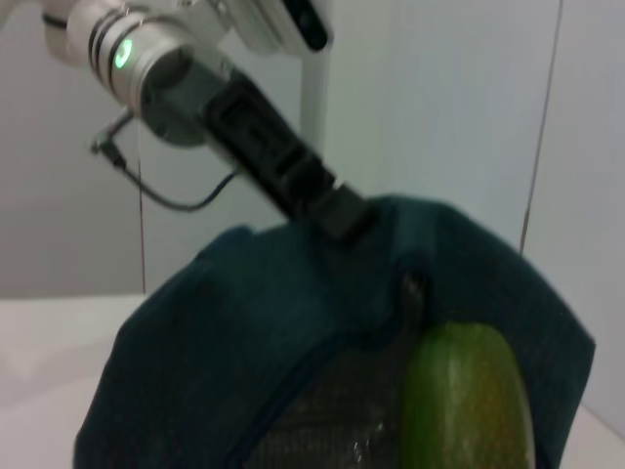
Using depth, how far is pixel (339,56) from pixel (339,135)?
14.7 centimetres
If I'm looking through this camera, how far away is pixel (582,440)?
51.9 centimetres
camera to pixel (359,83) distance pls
100.9 centimetres
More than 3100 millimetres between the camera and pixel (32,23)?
no
